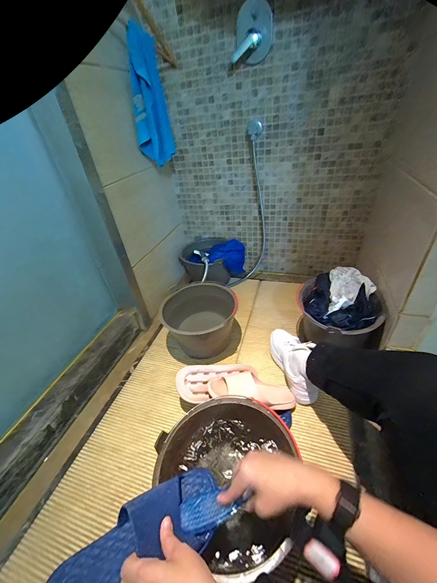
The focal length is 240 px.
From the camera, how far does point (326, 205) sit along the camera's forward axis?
3.463ft

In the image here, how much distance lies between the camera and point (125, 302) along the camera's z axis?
94.5cm

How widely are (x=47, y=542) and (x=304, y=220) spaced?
4.291 feet

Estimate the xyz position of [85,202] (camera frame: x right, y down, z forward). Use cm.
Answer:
(-40.8, -27.3, 74.6)

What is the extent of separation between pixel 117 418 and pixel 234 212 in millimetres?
966

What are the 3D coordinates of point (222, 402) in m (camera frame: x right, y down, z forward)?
(0.010, 0.256, 0.558)

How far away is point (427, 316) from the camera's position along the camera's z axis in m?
0.647

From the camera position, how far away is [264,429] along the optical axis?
1.744 ft

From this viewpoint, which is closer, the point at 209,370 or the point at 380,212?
the point at 209,370

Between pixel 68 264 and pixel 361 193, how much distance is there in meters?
1.117

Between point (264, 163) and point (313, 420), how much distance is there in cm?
96.9

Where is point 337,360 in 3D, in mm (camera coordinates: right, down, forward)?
(256, 147, 519)

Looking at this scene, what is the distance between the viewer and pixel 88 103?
0.708 meters

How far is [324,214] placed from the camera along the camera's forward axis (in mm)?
1080

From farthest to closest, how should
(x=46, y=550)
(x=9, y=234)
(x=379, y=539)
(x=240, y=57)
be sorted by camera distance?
(x=240, y=57)
(x=9, y=234)
(x=46, y=550)
(x=379, y=539)

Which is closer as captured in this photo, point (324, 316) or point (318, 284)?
point (324, 316)

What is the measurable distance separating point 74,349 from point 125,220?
520 mm

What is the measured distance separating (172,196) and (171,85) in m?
0.434

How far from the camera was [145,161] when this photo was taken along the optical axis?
0.968 m

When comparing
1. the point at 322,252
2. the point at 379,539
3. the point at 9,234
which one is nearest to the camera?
the point at 379,539

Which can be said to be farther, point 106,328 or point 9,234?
point 106,328

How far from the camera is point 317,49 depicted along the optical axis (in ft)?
2.649

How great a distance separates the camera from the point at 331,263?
1198mm
